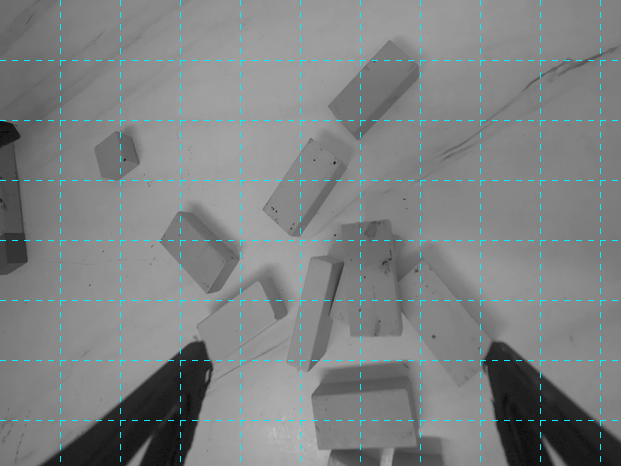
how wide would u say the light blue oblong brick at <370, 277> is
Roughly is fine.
approximately 1 in
